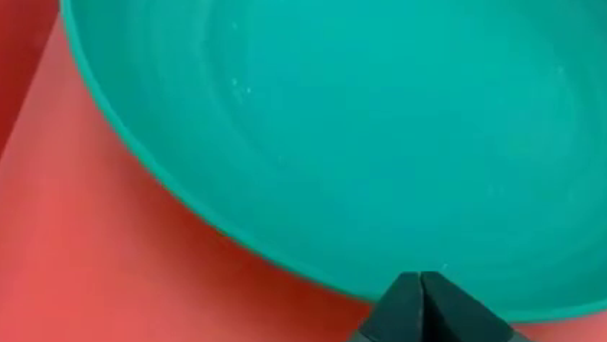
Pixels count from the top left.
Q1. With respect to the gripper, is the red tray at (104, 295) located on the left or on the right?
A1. left

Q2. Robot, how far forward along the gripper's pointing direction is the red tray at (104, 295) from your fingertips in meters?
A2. 0.02 m

